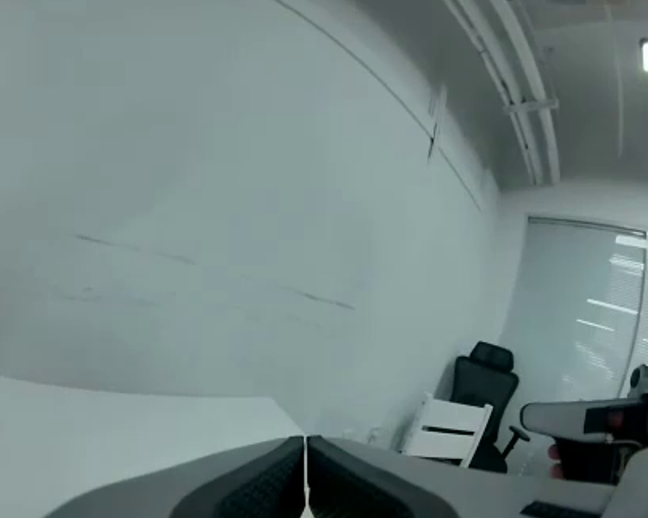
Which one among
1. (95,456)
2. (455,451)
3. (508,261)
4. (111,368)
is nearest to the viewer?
(95,456)

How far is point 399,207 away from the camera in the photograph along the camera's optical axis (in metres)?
1.221

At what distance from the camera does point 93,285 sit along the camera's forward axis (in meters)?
0.486

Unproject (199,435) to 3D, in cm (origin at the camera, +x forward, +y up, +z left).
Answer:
(34.6, -33.3, 24.2)

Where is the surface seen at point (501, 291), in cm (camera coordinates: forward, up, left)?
(194.8, -22.5, -161.8)

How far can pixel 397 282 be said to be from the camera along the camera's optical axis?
1245mm

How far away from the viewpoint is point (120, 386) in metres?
0.506

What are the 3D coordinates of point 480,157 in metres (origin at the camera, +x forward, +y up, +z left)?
(1.924, 0.926, -1.339)

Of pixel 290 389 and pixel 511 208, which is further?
pixel 511 208

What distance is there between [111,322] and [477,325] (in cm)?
254.5

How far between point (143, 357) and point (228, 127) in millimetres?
749

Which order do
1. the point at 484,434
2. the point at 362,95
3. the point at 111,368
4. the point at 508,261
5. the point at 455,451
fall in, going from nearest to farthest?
the point at 111,368 < the point at 455,451 < the point at 362,95 < the point at 484,434 < the point at 508,261

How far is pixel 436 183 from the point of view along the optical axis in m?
1.437

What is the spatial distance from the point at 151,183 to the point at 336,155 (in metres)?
0.670

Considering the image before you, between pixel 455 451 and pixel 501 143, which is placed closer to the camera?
pixel 455 451

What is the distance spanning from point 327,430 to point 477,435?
0.715 metres

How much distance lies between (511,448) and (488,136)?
260.2cm

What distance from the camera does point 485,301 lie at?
6.628 ft

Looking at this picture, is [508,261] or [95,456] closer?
[95,456]

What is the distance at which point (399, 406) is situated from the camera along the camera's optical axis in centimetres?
139.7

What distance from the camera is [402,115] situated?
4.019ft

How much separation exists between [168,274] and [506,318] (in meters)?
2.445

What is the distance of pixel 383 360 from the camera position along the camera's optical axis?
4.033 ft
